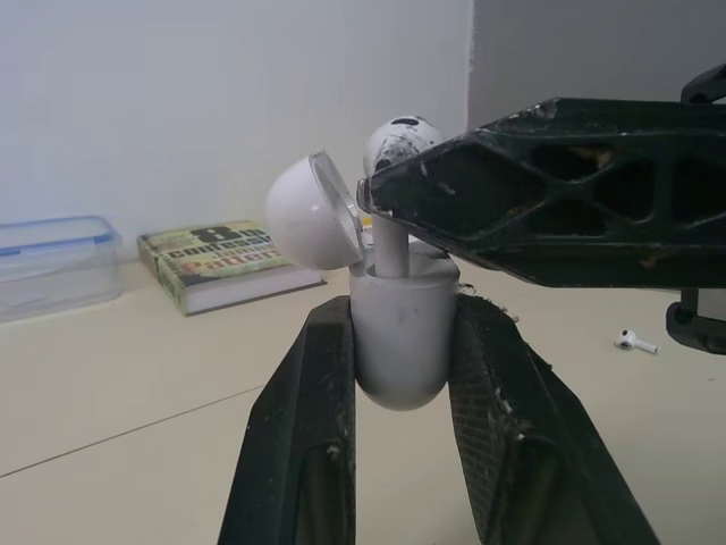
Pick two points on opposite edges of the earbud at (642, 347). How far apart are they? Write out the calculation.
Actual span ≈ 3.2 cm
Edge pixels: (619, 336), (655, 354)
Apparent span = √((655 − 619)² + (354 − 336)²) = 40 px
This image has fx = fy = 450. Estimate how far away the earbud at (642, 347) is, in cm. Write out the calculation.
Depth = focal length × actual span / apparent span = 450 × 3.2 / 40 = 36.0 cm
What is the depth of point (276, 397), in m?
0.067
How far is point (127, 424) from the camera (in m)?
0.280
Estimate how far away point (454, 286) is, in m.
0.082
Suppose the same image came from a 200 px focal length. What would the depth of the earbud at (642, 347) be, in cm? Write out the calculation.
Depth = focal length × actual span / apparent span = 200 × 3.2 / 40 = 16.0 cm
